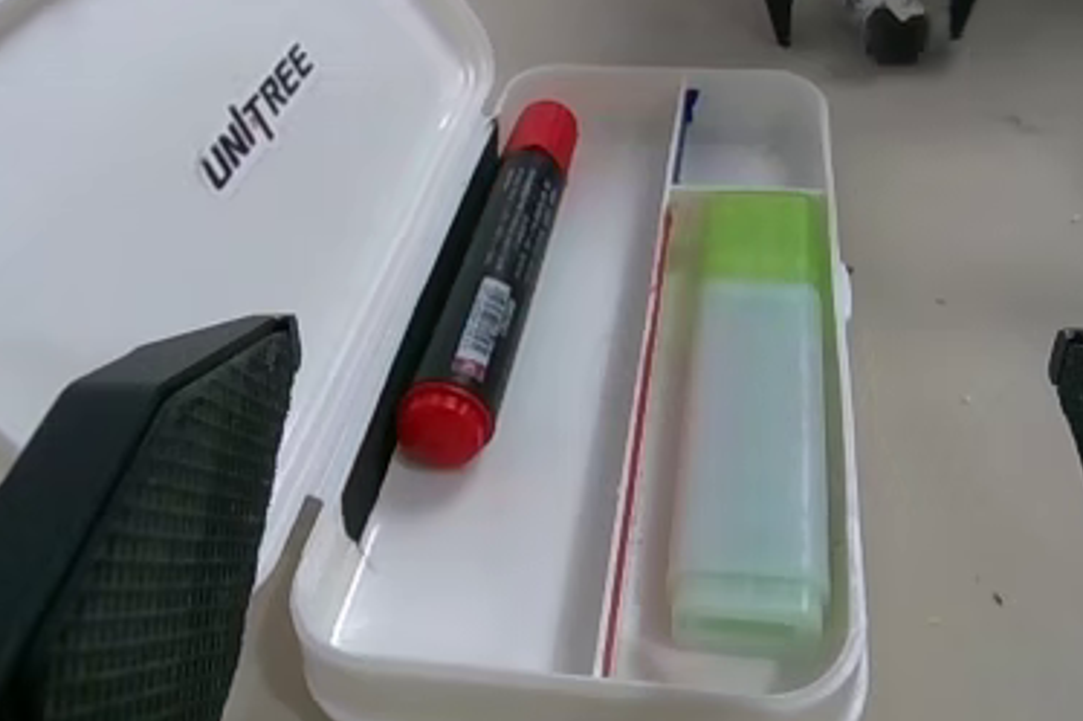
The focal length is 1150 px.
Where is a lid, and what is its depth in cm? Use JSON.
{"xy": [204, 117], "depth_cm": 19.4}
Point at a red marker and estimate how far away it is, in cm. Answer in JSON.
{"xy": [447, 412], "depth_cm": 19.7}
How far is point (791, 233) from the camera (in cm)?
24.0
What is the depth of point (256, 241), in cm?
19.5
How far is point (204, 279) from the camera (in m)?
0.18
